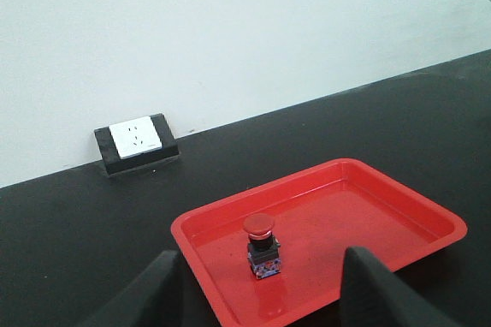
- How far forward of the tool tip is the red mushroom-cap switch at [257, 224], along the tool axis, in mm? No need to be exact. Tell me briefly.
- The red mushroom-cap switch at [257, 224]: 344 millimetres.
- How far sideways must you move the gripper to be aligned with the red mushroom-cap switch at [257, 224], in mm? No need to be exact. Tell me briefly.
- Looks like 3 millimetres to the left.
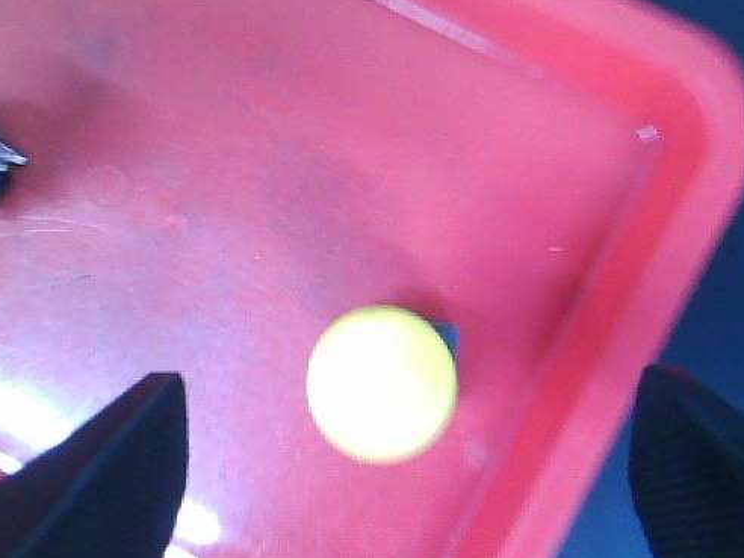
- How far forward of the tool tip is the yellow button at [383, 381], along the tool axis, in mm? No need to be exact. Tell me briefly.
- The yellow button at [383, 381]: 68 millimetres.
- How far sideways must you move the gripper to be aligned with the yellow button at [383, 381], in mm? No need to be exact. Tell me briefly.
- Looks like 6 millimetres to the left.
